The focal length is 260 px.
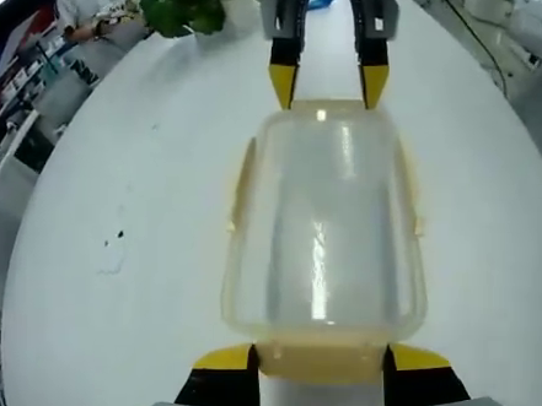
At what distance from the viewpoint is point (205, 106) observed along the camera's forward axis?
41.7 cm

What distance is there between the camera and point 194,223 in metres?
0.292

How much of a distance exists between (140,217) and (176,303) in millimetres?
139

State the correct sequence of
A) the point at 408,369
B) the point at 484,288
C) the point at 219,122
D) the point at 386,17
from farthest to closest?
1. the point at 219,122
2. the point at 484,288
3. the point at 386,17
4. the point at 408,369

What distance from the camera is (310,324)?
17.9 cm

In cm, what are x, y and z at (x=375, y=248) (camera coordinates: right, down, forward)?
(8.4, 3.7, 19.6)

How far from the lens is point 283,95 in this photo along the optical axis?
20.4 cm

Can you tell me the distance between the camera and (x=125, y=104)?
1.820ft

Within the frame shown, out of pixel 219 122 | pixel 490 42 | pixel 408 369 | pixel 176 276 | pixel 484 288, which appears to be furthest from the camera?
pixel 490 42

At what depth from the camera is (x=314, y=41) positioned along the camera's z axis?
18.23 inches

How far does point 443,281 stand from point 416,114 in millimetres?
221

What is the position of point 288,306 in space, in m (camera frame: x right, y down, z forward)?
(0.012, 0.080, 0.190)

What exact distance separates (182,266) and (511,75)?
2491 mm

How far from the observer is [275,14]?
0.159 m

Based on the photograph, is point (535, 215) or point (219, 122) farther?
point (219, 122)

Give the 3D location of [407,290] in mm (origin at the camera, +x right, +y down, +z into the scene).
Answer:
(106, 68, 176)

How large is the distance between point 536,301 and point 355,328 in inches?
7.73

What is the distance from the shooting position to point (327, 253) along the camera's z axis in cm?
20.4

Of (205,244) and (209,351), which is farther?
(205,244)

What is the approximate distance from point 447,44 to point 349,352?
59.5 centimetres

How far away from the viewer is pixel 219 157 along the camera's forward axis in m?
0.336

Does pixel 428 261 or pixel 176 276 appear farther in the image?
pixel 176 276

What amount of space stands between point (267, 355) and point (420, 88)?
0.393m
